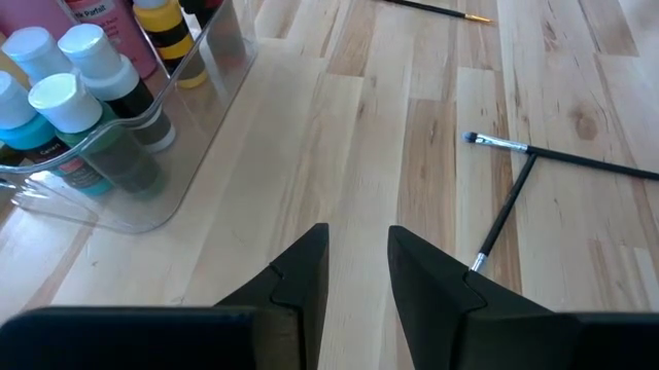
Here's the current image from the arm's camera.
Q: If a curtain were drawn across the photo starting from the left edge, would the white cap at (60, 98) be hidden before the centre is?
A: Yes
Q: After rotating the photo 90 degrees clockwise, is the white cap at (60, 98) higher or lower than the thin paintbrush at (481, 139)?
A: Higher
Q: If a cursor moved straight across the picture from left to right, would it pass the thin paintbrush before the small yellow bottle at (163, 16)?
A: No
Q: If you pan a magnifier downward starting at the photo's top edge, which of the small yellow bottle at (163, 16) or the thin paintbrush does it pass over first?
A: The small yellow bottle
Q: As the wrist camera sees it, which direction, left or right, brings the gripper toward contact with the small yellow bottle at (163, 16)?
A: Left
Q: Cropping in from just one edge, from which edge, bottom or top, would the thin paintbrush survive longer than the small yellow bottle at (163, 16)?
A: Top
